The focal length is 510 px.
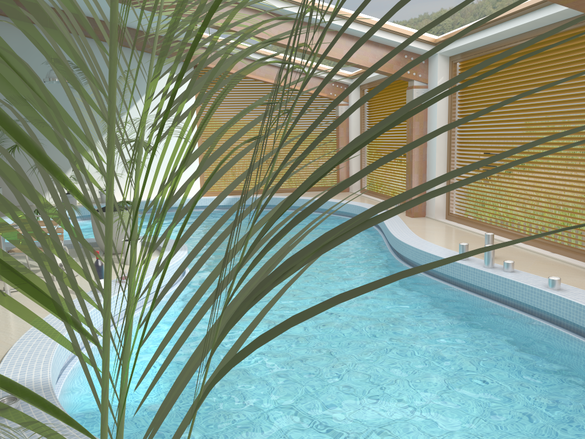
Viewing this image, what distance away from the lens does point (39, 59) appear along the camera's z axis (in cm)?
1305

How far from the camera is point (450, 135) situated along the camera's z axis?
9.38 m

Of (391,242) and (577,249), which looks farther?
(391,242)

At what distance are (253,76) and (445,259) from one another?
14.2 meters

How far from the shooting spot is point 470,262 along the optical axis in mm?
6121

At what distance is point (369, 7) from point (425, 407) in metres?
17.9

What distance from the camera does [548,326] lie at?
195 inches

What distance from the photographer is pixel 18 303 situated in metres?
0.30

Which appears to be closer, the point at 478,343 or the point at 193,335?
the point at 478,343

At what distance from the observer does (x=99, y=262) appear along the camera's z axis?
17.2ft

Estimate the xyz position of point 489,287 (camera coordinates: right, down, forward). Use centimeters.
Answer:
(222, 76, 570)

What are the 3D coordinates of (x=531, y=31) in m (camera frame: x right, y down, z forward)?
(3.31, -2.61, 7.02)

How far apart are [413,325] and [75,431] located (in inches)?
131

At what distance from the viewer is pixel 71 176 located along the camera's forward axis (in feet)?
41.8

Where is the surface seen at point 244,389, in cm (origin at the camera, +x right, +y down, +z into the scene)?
(-37, 129, 386)

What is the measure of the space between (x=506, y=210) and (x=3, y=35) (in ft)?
50.7

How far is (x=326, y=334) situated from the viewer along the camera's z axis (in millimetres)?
4901

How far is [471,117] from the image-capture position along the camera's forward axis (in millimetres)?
219

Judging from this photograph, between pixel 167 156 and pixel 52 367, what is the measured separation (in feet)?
35.8

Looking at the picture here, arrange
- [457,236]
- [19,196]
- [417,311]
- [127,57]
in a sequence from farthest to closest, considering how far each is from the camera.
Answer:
[127,57] > [457,236] > [417,311] > [19,196]

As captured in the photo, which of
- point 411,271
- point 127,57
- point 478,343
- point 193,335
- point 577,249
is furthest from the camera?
point 127,57

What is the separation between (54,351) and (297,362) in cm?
191

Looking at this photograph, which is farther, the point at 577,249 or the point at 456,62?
the point at 456,62
